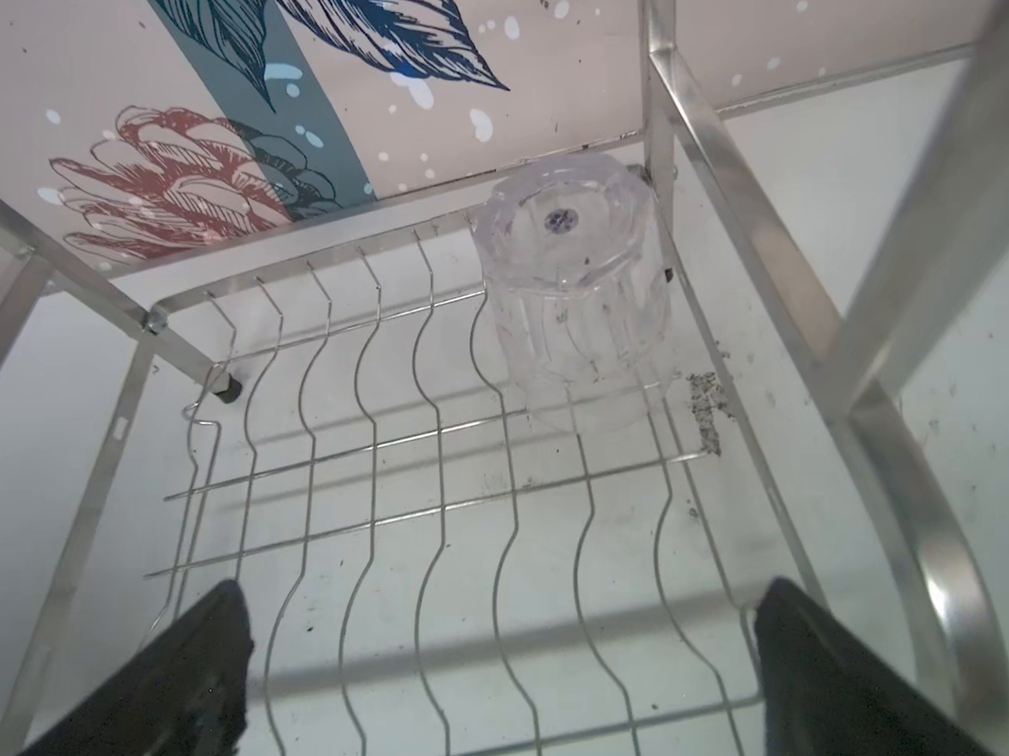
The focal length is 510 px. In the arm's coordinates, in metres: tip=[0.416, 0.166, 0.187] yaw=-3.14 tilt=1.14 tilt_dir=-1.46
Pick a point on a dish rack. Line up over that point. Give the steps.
Dish rack: pixel (520, 627)
Spot straight below the gripper: (587, 679)
Offset right in the picture ~ -0.030 m
Offset up in the picture ~ 0.020 m
Picture right, in the arm's axes = (cos(yaw), sin(yaw)) = (cos(-3.14), sin(-3.14)) = (-1.000, -0.002)
Picture up, in the arm's axes = (-sin(yaw), cos(yaw)) = (0.002, -1.000)
Move = offset right * picture right + offset up * picture up = -0.030 * (-1.000, -0.002) + 0.020 * (0.002, -1.000) = (0.030, -0.020) m
Target = tip + move = (0.416, 0.166) + (0.030, -0.020) = (0.446, 0.146) m
Length of the move = sqrt(0.030**2 + (-0.020)**2) = 0.036 m
Lined up before the move (within 0.02 m)? 0.036 >= 0.02, so no
